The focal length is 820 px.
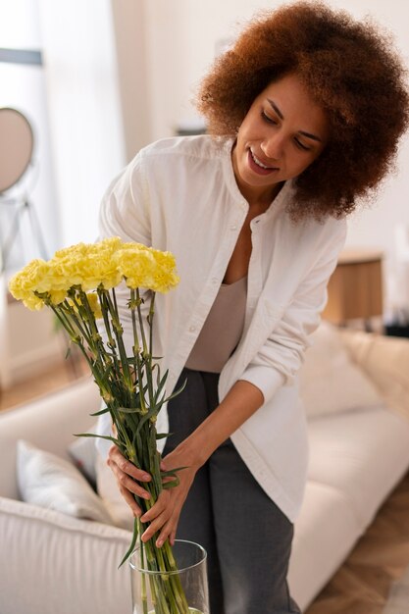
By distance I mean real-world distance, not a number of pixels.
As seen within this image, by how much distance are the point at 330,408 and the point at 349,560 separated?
0.61 metres

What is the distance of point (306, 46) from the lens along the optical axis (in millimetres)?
1429

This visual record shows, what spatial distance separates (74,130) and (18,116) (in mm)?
2443

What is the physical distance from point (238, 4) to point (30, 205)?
2320mm

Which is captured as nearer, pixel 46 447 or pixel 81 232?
pixel 46 447

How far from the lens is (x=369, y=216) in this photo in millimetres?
6141

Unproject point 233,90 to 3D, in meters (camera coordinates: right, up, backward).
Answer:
(0.06, 0.41, -1.55)

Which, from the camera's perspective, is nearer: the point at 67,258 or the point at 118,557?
the point at 67,258

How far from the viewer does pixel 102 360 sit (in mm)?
1140

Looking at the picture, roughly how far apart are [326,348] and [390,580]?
0.99 m

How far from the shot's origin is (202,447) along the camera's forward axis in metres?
1.40

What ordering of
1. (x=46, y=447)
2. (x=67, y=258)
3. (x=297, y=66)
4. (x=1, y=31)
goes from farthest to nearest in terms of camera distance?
(x=1, y=31) → (x=46, y=447) → (x=297, y=66) → (x=67, y=258)

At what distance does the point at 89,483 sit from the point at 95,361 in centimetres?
136

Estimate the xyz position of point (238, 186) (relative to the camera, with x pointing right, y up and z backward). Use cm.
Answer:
(7, 23, -158)

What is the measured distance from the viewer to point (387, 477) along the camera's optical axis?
9.57ft

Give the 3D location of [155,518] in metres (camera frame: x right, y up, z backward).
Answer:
(-0.07, -0.30, -1.15)

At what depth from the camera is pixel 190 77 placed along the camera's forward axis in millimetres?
6688

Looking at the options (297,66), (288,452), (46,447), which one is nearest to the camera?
(297,66)

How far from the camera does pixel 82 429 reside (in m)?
2.52

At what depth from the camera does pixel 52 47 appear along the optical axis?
18.8 ft

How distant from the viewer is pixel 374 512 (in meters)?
2.79

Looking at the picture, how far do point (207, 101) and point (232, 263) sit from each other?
1.06 ft

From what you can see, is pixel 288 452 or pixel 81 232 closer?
pixel 288 452
